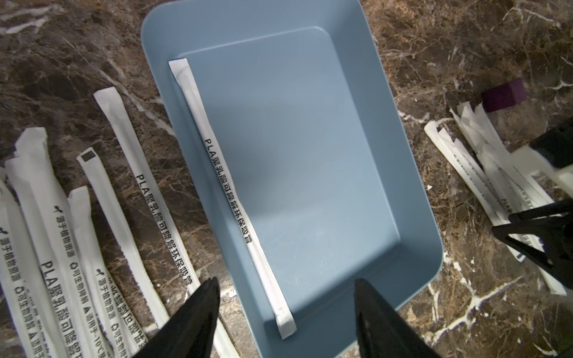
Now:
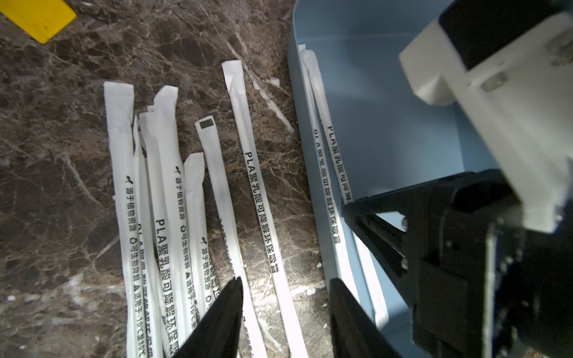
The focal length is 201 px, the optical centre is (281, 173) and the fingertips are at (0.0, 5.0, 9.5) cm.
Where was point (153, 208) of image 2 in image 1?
[36, 253]
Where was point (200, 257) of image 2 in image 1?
[98, 289]
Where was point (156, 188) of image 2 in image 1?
[37, 232]
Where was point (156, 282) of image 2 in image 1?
[53, 325]
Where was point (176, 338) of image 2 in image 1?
out of view
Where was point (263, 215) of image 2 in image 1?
[166, 232]
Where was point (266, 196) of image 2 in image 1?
[169, 213]
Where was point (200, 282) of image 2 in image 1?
[103, 312]
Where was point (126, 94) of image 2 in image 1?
out of view
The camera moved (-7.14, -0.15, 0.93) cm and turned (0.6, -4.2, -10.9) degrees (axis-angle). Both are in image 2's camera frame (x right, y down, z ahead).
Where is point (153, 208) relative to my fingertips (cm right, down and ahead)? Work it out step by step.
Same point in image 1: (36, 253)
Lens distortion: small
Without the rotation = (36, 253) rotated by (-0.6, 4.2, 10.9) degrees = (59, 206)
Parallax in x = 59 - 153 = -94 px
Pixels from centre = 59 - 281 = -222 px
Depth = (focal length * move right - pixels from centre * move ahead) / parallax = (201 * (-7.14) - (-222) * 0.93) / (-94) = (-1435.14 - (-206.46)) / (-94) = -1228.68 / (-94) = 13.1 cm
Right of the camera: about -8.4 cm
Down from the camera: about 2.1 cm
From the fingertips = (right, down, depth) - fingertips = (-8.4, 2.1, 13.1) - (0.0, 5.0, 9.5) = (-8.4, -2.9, 3.6) cm
Would closing now pinch that exact spot? no
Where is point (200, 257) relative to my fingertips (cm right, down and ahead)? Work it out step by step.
Same point in image 1: (98, 289)
Lens distortion: small
Without the rotation = (98, 289) rotated by (-0.6, 4.2, 10.9) degrees = (105, 251)
Parallax in x = 105 - 200 = -95 px
Pixels from centre = 105 - 281 = -176 px
Depth = (focal length * move right - pixels from centre * move ahead) / parallax = (201 * (-7.14) - (-176) * 0.93) / (-95) = (-1435.14 - (-163.68)) / (-95) = -1271.46 / (-95) = 13.4 cm
Right of the camera: about -5.4 cm
Down from the camera: about 5.3 cm
From the fingertips = (right, down, depth) - fingertips = (-5.4, 5.3, 13.4) - (0.0, 5.0, 9.5) = (-5.4, 0.3, 3.9) cm
Would closing now pinch that exact spot? no
